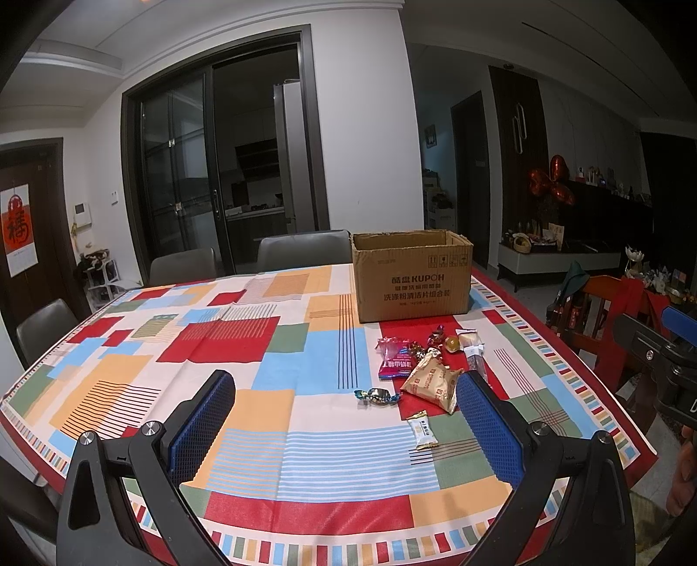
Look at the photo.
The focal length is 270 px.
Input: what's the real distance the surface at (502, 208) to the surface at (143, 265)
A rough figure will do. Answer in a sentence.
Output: The actual distance between the surface at (502, 208) and the surface at (143, 265) is close to 3.4 metres.
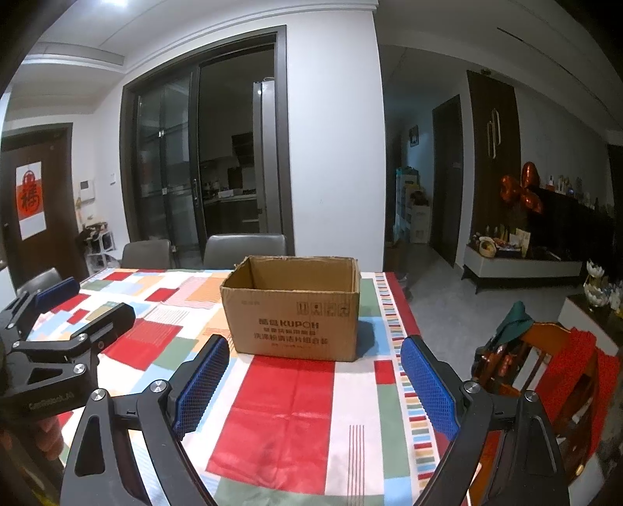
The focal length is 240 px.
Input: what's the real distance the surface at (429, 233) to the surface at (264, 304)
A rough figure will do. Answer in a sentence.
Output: The actual distance between the surface at (429, 233) and the surface at (264, 304) is close to 3.7 metres.
